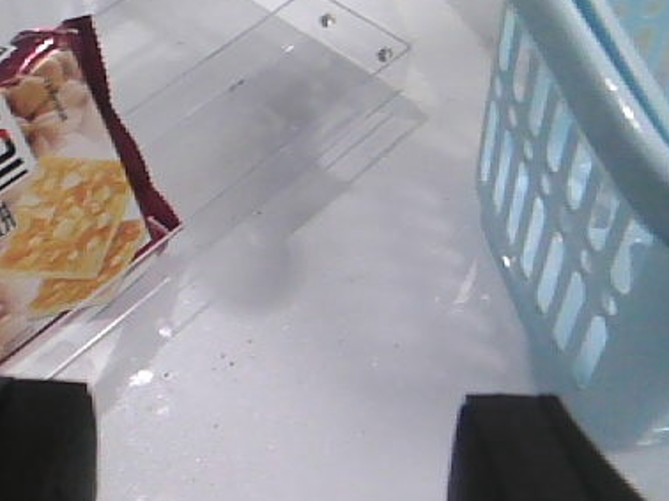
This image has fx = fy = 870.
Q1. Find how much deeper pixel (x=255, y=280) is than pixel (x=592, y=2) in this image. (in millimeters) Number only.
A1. 159

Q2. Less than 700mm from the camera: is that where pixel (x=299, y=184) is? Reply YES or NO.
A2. YES.

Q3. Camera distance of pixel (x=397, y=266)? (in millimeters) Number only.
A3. 438

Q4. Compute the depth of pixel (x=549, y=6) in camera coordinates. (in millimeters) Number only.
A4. 274

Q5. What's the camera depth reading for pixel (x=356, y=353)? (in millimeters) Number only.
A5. 407

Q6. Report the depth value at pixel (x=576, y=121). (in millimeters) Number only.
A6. 263

